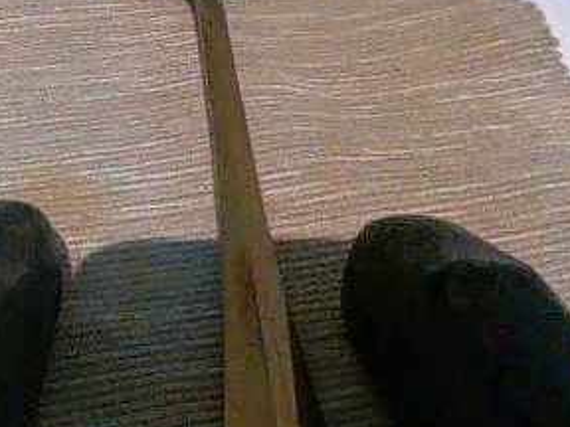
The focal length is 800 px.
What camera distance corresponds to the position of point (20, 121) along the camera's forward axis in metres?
0.13

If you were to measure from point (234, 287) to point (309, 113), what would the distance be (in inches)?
1.63

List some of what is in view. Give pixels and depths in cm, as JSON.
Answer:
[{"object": "dull metal spoon", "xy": [212, 80], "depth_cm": 13.7}]

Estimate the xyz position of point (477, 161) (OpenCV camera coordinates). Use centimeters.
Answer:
(3.1, -0.9, 13.7)

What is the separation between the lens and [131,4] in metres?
0.15

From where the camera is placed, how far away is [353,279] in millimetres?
107

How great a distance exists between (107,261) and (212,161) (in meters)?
0.03

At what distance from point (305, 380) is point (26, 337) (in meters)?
0.04

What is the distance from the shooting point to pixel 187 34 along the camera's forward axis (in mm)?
147

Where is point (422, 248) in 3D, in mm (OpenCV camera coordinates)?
(15, 4, 95)

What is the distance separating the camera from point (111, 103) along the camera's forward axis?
0.13m

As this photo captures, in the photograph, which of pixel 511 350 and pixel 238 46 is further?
pixel 238 46

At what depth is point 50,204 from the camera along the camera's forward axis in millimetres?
117

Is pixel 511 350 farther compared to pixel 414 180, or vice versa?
pixel 414 180

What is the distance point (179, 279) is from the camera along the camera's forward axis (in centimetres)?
11.1

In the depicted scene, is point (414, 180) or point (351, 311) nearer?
point (351, 311)

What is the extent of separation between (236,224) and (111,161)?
0.079 feet

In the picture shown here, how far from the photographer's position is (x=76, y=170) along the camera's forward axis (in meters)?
0.12
